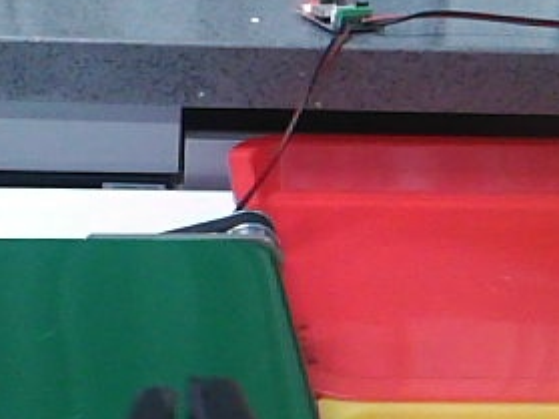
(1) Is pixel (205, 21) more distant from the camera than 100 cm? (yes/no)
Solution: no
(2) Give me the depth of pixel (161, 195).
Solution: Somewhere near 59.3 cm.
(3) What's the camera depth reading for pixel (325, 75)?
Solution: The depth is 56.9 cm.
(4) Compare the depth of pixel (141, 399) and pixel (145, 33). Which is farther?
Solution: Pixel (145, 33) is further away.
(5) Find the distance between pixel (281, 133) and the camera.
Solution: It's 59.6 cm away.
